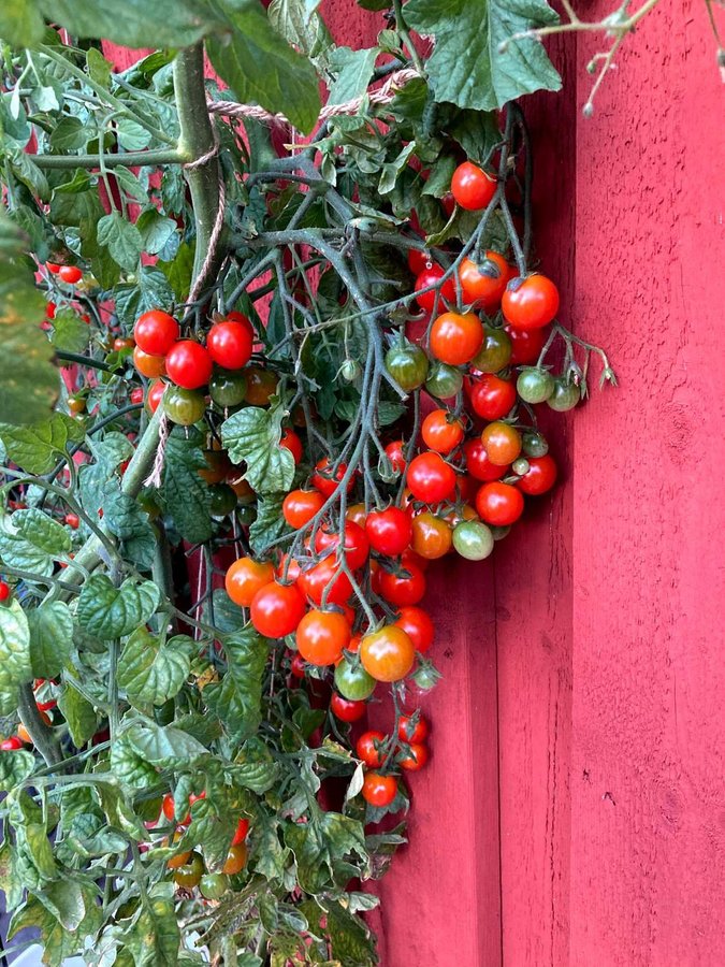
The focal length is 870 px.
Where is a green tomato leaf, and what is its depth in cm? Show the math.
Location: (241, 683)
Edges: (232, 736), (249, 628)
Size in the image = sqrt((249 - 232)^2 + (736 - 628)^2) = 109 px
True size ≈ 5.2 cm
Depth = focal length * true size / size in the image = 870 * 5.2 / 109 = 41.5 cm
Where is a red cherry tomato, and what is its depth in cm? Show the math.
Location: (277, 609)
Edges: (261, 634), (293, 585)
Size in the image = sqrt((293 - 261)^2 + (634 - 585)^2) = 59 px
True size ≈ 2.5 cm
Depth = focal length * true size / size in the image = 870 * 2.5 / 59 = 36.9 cm
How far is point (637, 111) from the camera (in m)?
0.336
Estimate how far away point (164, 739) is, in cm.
37.8
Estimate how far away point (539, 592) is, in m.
0.447
